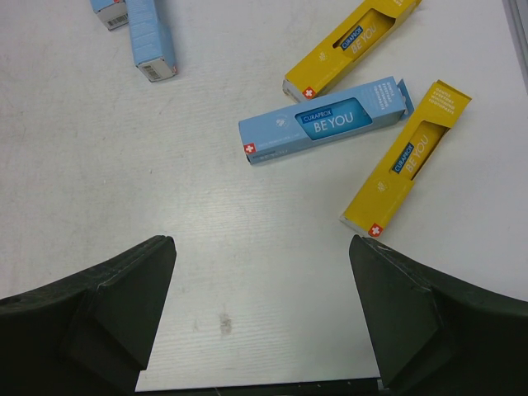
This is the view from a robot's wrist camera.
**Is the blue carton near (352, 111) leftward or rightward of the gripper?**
right

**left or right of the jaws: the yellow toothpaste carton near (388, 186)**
right

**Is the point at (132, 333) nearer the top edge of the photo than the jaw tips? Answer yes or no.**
no

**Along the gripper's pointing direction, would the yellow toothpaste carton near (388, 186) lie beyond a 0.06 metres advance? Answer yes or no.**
yes

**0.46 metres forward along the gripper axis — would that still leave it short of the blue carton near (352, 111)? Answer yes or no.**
no

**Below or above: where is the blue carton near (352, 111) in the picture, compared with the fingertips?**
above

